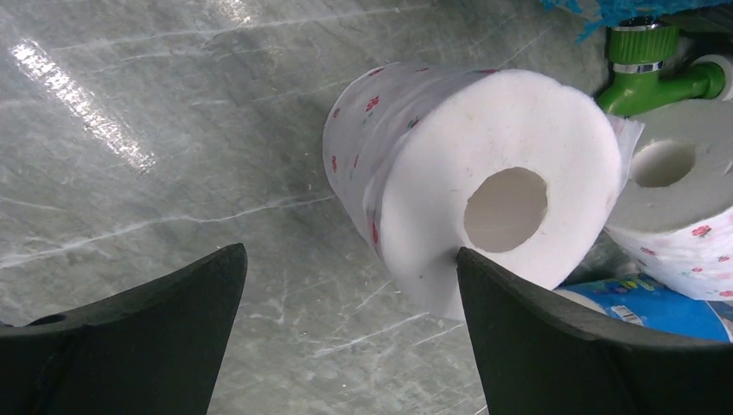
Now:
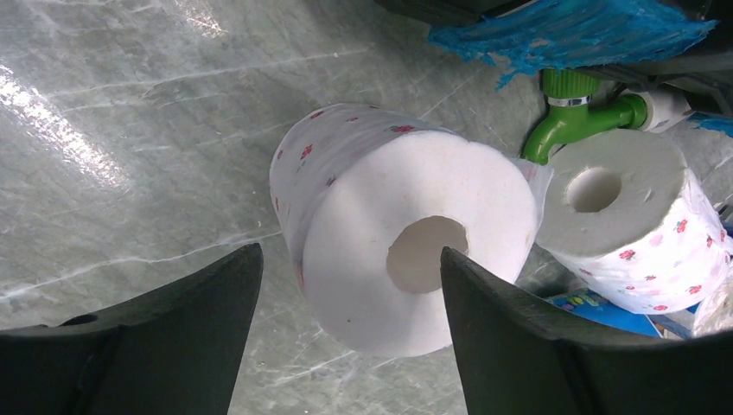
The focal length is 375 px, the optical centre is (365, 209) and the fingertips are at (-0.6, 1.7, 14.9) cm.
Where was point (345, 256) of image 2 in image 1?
[424, 206]
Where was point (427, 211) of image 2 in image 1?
[511, 161]
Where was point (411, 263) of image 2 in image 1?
[481, 223]
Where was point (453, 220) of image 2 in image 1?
[535, 174]
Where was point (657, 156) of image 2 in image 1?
out of view
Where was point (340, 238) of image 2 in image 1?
[421, 184]
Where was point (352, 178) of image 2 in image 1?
[438, 118]
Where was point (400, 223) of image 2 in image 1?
[483, 172]
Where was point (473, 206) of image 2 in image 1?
[557, 158]
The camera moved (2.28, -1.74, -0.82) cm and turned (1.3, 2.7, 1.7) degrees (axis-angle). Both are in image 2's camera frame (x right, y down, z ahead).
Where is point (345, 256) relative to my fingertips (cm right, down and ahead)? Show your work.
Same point in image 1: (424, 206)
Lens distortion: small
Corrected for the turn = (424, 206) rotated by (-1.3, -2.7, -1.7) degrees = (406, 213)
Parallax in x = 406 - 345 = 61 px
Pixels from centre = 406 - 365 = 41 px
Depth = (focal length · move right - pixels from centre · move ahead) / parallax = (375 · 2.28 - 41 · (-0.82)) / 61 = (855 - (-33.62)) / 61 = 888.62 / 61 = 14.6 cm
Right of the camera = (x - centre x) · depth / focal length = (345 - 365) · 14.6 / 375 = -0.8 cm
Down from the camera = (y - centre y) · depth / focal length = (256 - 209) · 14.6 / 375 = 1.8 cm
Offset = (right, down, depth) - fingertips = (-0.8, 1.8, 14.6) - (-0.6, 1.7, 14.9) = (-0.2, 0.1, -0.3) cm
Between the fingers? yes
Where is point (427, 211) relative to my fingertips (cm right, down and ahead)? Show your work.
Same point in image 1: (511, 161)
Lens distortion: small
Corrected for the turn = (511, 161) rotated by (-1.3, -2.7, -1.7) degrees = (489, 166)
Parallax in x = 489 - 427 = 62 px
Pixels from centre = 489 - 365 = 124 px
Depth = (focal length · move right - pixels from centre · move ahead) / parallax = (375 · 2.28 - 124 · (-0.82)) / 62 = (855 - (-101.68)) / 62 = 956.68 / 62 = 15.4 cm
Right of the camera = (x - centre x) · depth / focal length = (427 - 365) · 15.4 / 375 = 2.5 cm
Down from the camera = (y - centre y) · depth / focal length = (211 - 209) · 15.4 / 375 = 0.1 cm
Offset = (right, down, depth) - fingertips = (2.5, 0.1, 15.4) - (-0.6, 1.7, 14.9) = (3.1, -1.6, 0.5) cm
Between the fingers? no
